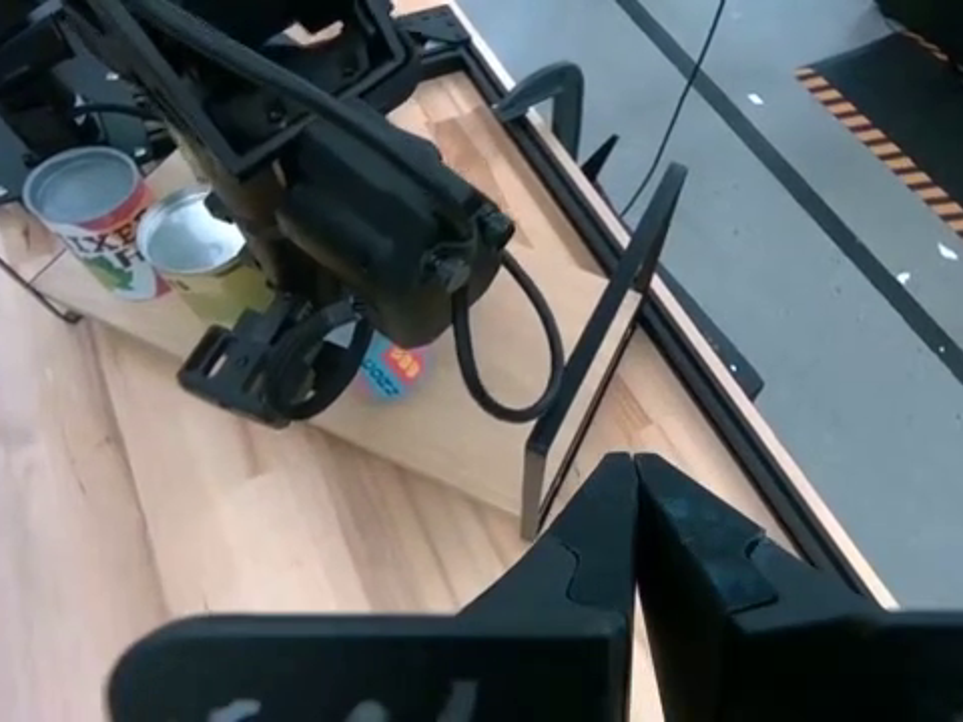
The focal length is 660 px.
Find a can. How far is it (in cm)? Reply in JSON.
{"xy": [89, 197], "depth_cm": 41.1}
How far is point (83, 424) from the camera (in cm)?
46.7
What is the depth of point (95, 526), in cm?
43.5
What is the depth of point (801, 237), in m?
1.76
